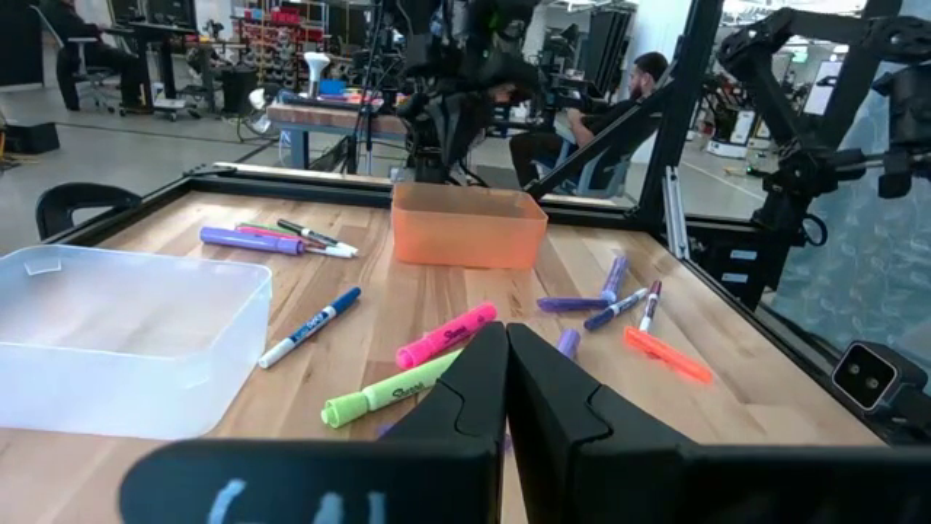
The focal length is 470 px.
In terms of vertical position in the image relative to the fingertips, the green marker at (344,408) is further down.
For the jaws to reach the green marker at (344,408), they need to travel 9.3 centimetres left, 13.9 centimetres down and 16.4 centimetres forward.
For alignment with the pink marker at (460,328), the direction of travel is left.
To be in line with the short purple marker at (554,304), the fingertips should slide 7.9 centimetres right.
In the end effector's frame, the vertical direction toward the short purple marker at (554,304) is down.
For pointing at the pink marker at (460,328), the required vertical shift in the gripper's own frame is down.
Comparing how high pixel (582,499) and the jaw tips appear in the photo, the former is lower.
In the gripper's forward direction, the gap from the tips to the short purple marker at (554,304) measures 35.4 centimetres.
